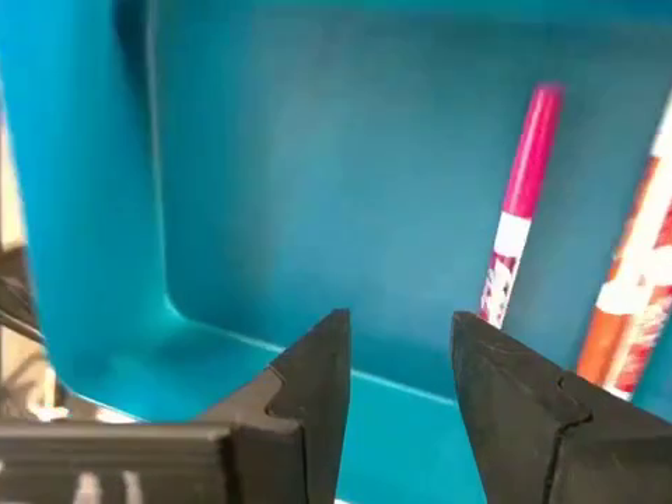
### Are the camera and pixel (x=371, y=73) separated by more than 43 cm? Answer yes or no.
no

